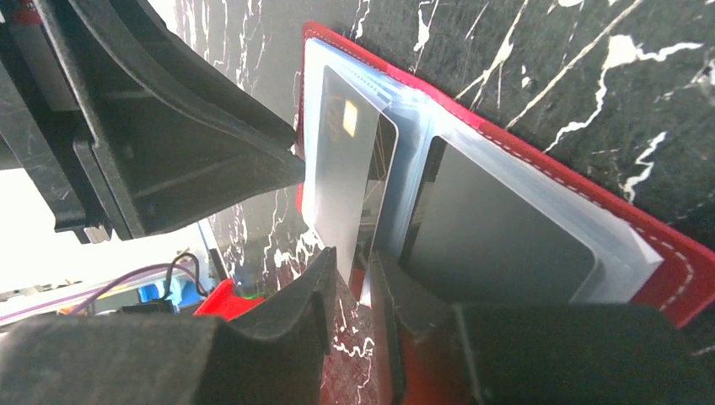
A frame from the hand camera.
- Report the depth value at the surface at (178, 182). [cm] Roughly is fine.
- About 15 cm.
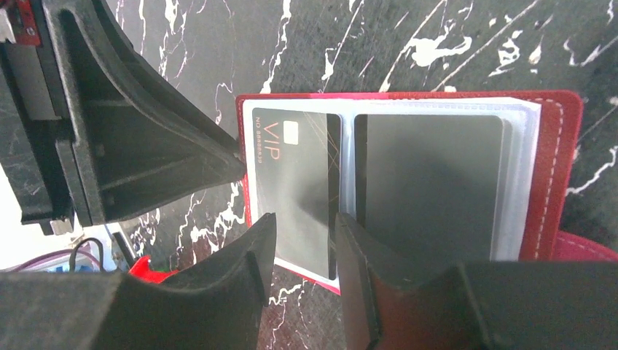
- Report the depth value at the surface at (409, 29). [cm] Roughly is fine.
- About 12 cm.
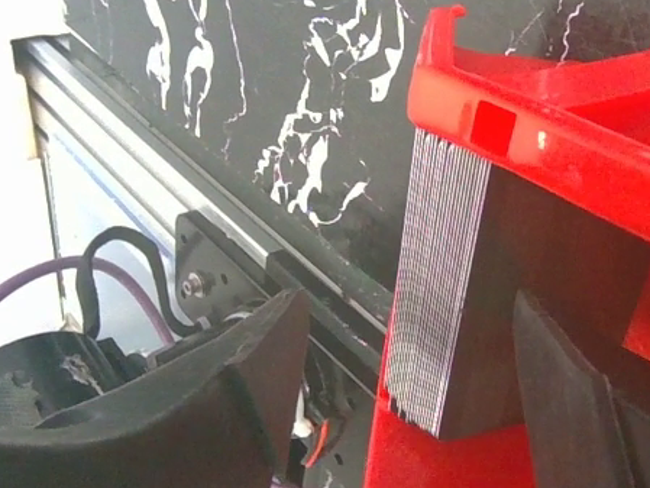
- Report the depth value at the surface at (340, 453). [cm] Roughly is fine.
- About 30 cm.
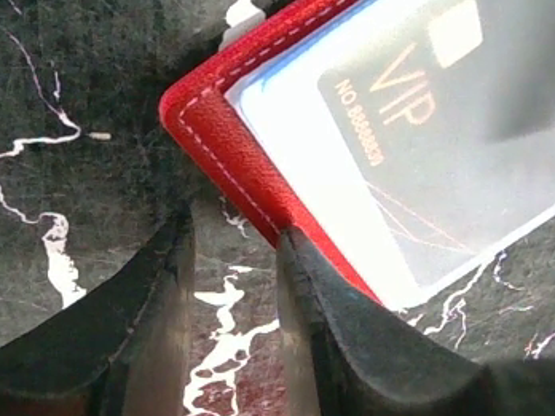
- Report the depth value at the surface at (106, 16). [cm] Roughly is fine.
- About 11 cm.
